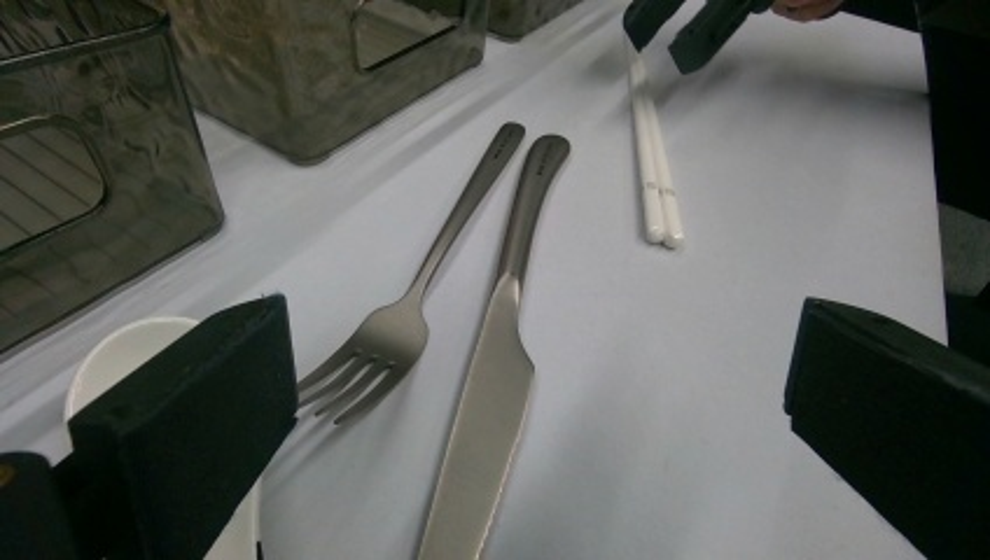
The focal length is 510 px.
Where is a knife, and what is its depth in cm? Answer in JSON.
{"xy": [486, 428], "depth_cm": 15.4}
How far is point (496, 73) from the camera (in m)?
0.305
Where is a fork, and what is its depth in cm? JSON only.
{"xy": [365, 367], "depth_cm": 16.2}
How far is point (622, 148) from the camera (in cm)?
26.9
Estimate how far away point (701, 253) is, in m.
0.222
